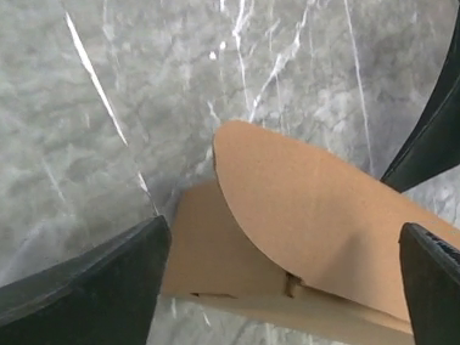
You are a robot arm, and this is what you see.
How far is it from the fingertips to the box at (286, 242)?
0.4 centimeters

